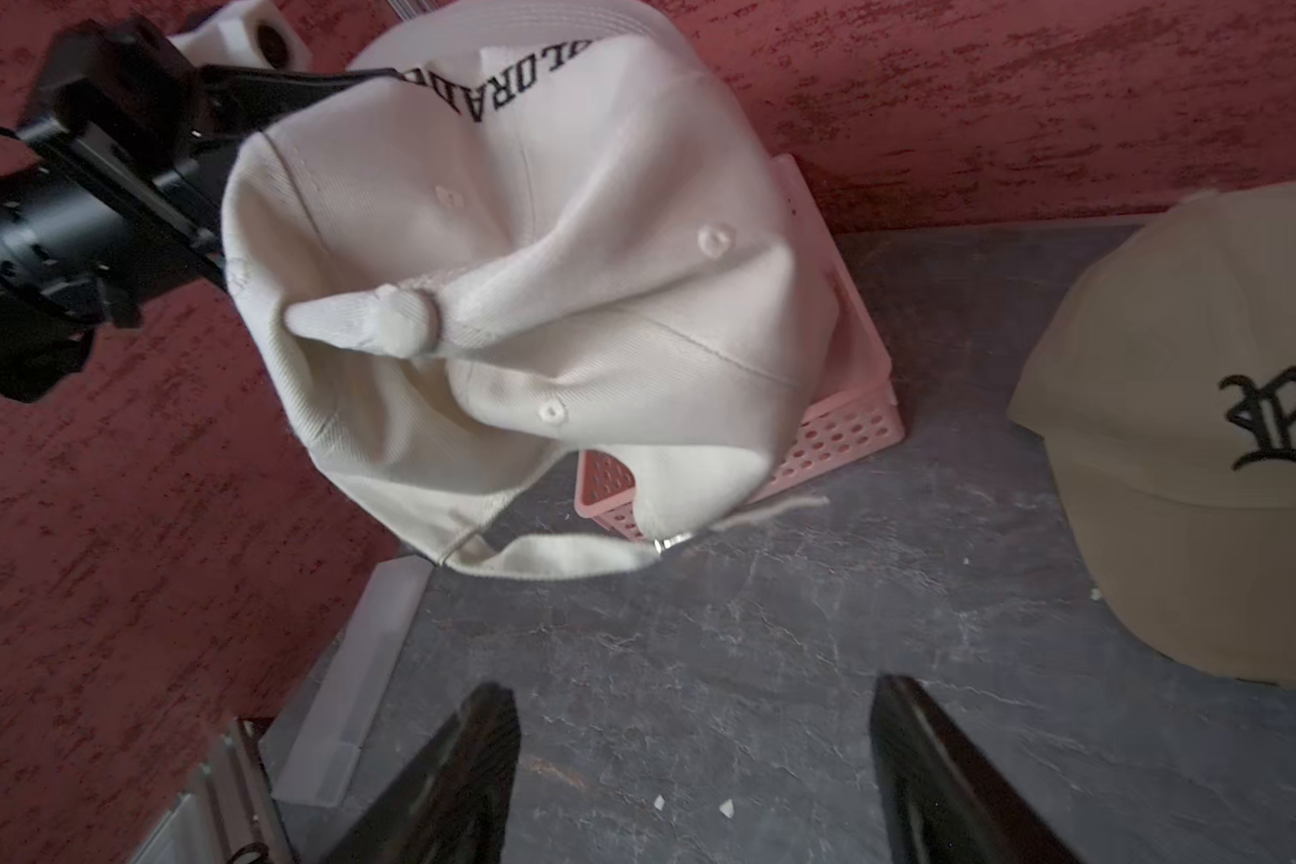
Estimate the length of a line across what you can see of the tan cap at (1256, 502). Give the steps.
Physical size: about 21.5 cm
Edges: (1256, 190), (1256, 678)
Size in the image = 678 - 190 = 488 px
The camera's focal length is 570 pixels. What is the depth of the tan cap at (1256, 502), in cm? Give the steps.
Distance from the camera = focal length * physical size / size in the image = 570 * 21.5 / 488 = 25.1 cm
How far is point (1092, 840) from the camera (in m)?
0.258
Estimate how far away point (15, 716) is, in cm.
52.6
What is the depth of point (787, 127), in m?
0.570
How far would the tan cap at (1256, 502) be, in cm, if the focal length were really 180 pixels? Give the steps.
Distance from the camera = focal length * physical size / size in the image = 180 * 21.5 / 488 = 7.9 cm
